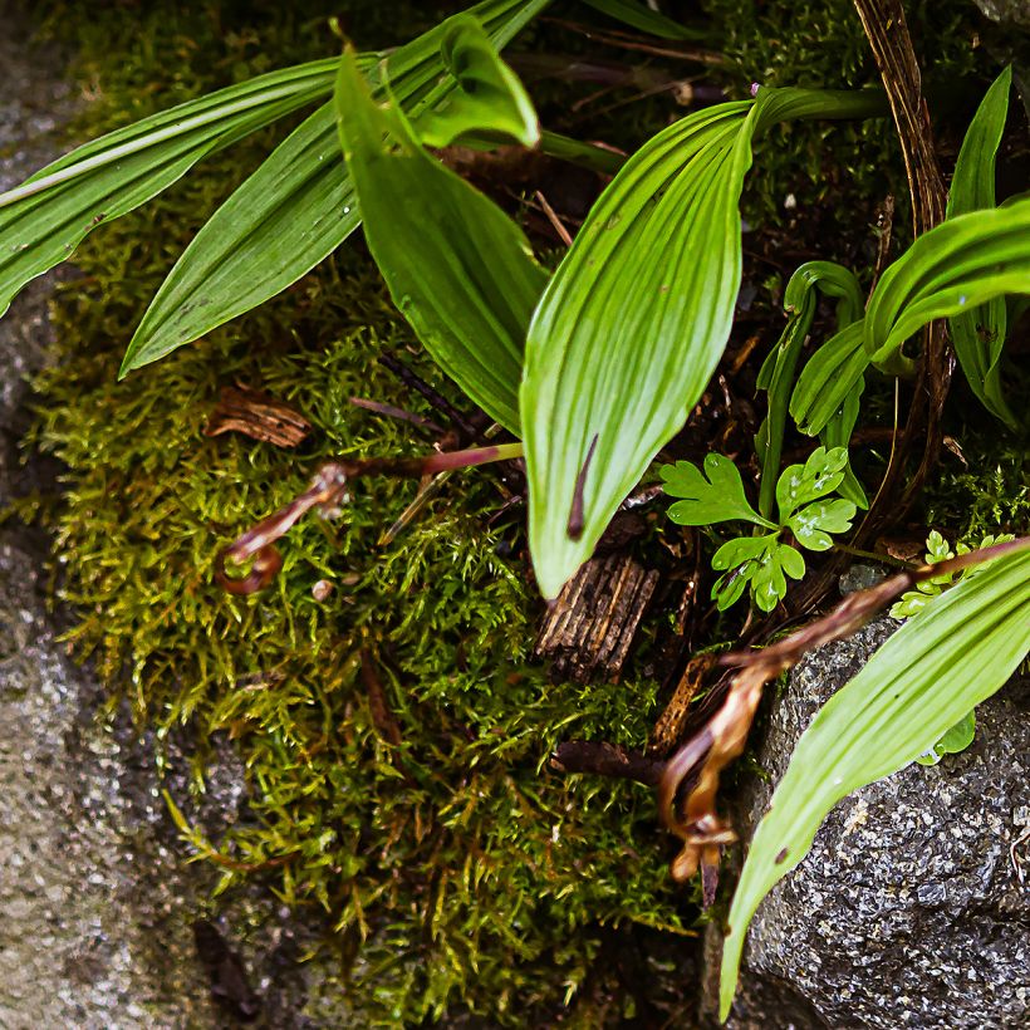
Which of the dark spot on leaf seen at (578, 495) or the decaying wood fragment seen at (597, 618) is the shorter distance from the camera?
dark spot on leaf

What distance is the green leaf seen at (641, 319) from the camera at? Report lengths in m. A rough figure will do.
0.32

How far is the surface at (905, 107) from me, looking through this camera? Report lengths in m. A rough figure will do.
0.36

Tell me if the surface at (369, 882) is beyond 0.2 m from the camera.
yes

